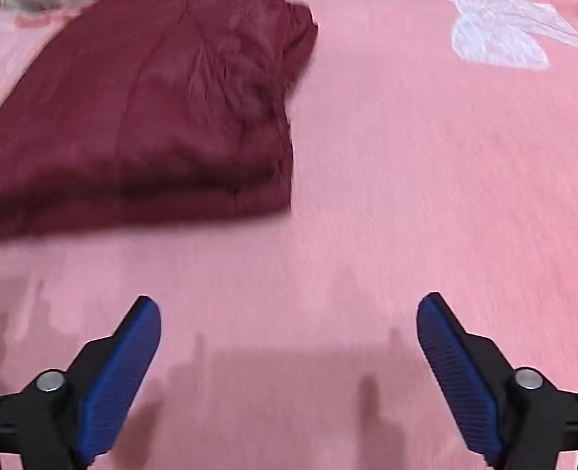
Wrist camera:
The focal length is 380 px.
[INFO] farther from camera (the surface at column 377, row 60 vs the surface at column 30, row 247): The surface at column 377, row 60.
[INFO] the surface at column 433, row 133 depth estimate: 9.4 inches.
[INFO] how much farther the surface at column 432, row 51 is than the surface at column 12, row 338: 5.4 inches.
[INFO] farther from camera (the surface at column 377, row 335 vs the surface at column 508, row 119): The surface at column 508, row 119.
[INFO] the surface at column 30, row 247 ↔ the surface at column 377, row 60 distance: 12.5 inches.
